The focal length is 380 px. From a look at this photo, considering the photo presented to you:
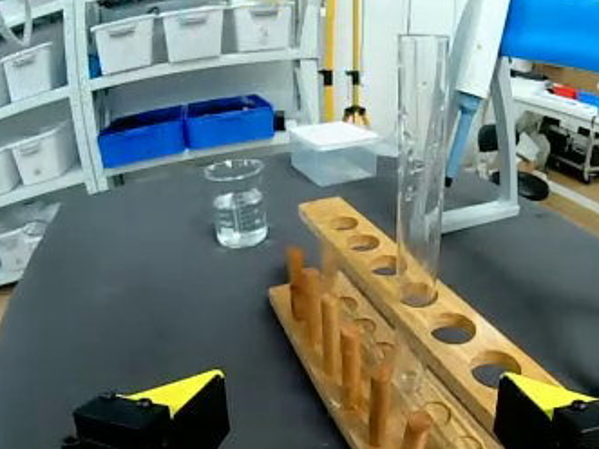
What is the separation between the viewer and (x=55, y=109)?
183.3 centimetres

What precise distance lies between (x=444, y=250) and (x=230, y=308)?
0.222m

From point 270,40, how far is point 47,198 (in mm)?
1460

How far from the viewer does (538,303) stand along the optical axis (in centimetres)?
28.2

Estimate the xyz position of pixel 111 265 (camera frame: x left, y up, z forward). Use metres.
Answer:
(0.223, -0.044, 0.408)

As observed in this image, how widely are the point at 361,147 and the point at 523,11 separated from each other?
0.330 metres

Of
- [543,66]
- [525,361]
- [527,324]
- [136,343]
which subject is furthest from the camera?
[543,66]

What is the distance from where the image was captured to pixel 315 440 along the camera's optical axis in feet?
0.656

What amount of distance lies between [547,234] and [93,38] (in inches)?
74.88

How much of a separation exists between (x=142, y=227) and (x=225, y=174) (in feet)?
0.540

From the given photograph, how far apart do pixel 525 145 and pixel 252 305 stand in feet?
9.064

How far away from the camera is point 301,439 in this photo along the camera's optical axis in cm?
20.2

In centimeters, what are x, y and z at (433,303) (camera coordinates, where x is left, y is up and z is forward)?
(-6.5, -3.8, 17.6)

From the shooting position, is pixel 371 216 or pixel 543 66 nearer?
pixel 371 216

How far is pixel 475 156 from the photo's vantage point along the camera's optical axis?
9.119 ft

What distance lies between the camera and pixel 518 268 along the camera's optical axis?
0.331 meters

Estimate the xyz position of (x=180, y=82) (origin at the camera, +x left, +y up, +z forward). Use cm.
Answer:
(74.0, 84.6, 211.4)

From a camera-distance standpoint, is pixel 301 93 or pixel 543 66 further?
pixel 543 66

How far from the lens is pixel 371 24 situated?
224.2 centimetres

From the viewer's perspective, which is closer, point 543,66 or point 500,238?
point 500,238

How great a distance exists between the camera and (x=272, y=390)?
9.39 inches

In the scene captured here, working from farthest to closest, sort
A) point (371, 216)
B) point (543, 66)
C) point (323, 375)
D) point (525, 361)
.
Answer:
point (543, 66), point (371, 216), point (323, 375), point (525, 361)

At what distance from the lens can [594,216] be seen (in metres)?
2.005
